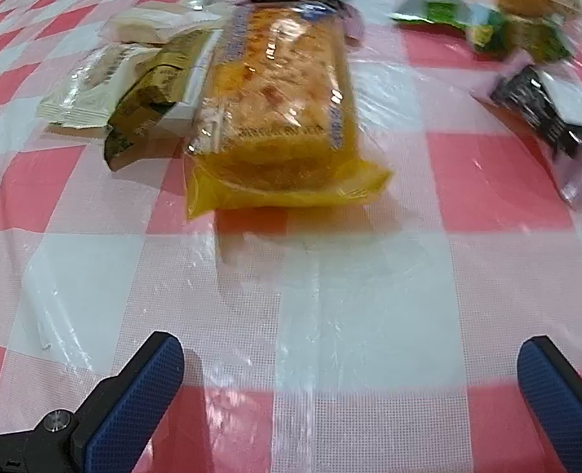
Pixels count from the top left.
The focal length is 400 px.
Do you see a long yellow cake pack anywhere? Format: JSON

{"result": true}

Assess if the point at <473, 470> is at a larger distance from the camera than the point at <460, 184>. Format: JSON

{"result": false}

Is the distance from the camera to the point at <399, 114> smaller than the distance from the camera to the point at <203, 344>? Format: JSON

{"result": false}

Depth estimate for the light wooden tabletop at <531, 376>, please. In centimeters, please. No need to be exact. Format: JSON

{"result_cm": null}

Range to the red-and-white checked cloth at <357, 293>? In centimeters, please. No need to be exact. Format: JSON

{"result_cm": 13}

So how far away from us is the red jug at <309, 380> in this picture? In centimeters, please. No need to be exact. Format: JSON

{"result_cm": null}

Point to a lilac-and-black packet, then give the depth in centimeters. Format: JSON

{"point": [551, 125], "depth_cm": 14}

